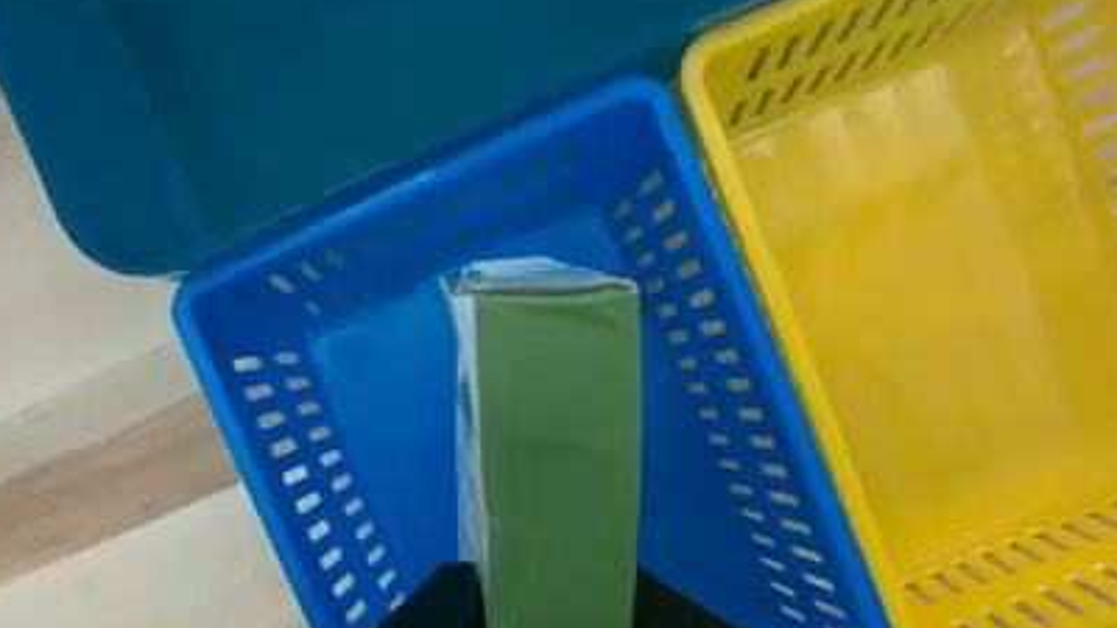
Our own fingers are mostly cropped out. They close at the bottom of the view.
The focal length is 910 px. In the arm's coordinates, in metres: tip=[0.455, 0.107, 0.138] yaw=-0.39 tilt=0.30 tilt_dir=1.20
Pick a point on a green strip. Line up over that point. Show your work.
Green strip: pixel (548, 498)
Spot straight below the gripper: (548, 604)
Gap right in the image ≈ -0.002 m
Gap up in the image ≈ 0.015 m
Image right, in the arm's axes = (cos(yaw), sin(yaw)) = (cos(-0.39), sin(-0.39)) = (0.925, -0.380)
Image up, in the arm's axes = (-sin(yaw), cos(yaw)) = (0.380, 0.925)
Move = gap right × image right + gap up × image up = -0.002 × (0.925, -0.380) + 0.015 × (0.380, 0.925) = (0.004, 0.015) m
Goal = tip + move = (0.455, 0.107) + (0.004, 0.015) = (0.459, 0.122) m
Distance to move = √(0.004² + 0.015²) = 0.016 m
Already lined up (within 0.02 m)? 0.016 < 0.02, so yes
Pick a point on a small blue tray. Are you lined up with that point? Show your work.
Small blue tray: pixel (297, 397)
Spot straight below the gripper: (548, 604)
Gap right in the image ≈ -0.055 m
Gap up in the image ≈ 0.025 m
Image right, in the arm's axes = (cos(yaw), sin(yaw)) = (cos(-0.39), sin(-0.39)) = (0.925, -0.380)
Image up, in the arm's axes = (-sin(yaw), cos(yaw)) = (0.380, 0.925)
Move = gap right × image right + gap up × image up = -0.055 × (0.925, -0.380) + 0.025 × (0.380, 0.925) = (-0.041, 0.044) m
Goal = tip + move = (0.455, 0.107) + (-0.041, 0.044) = (0.414, 0.151) m
Distance to move = √((-0.041)² + 0.044²) = 0.060 m
Lined up (within 0.02 m)? 0.060 ≥ 0.02, so no
